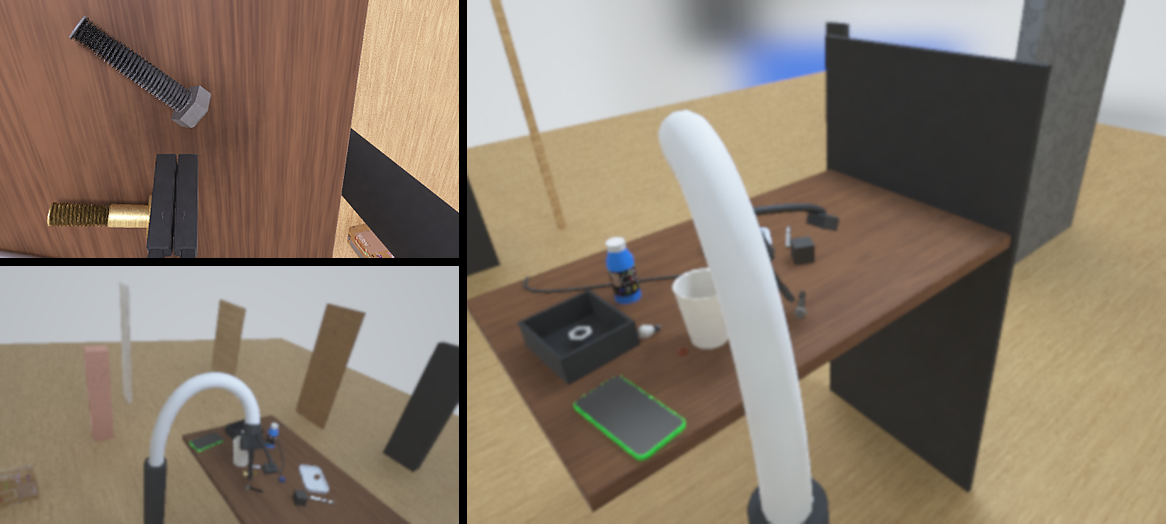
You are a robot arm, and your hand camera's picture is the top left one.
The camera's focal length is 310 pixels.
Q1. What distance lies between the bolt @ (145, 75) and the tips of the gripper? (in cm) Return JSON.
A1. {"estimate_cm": 3.8}

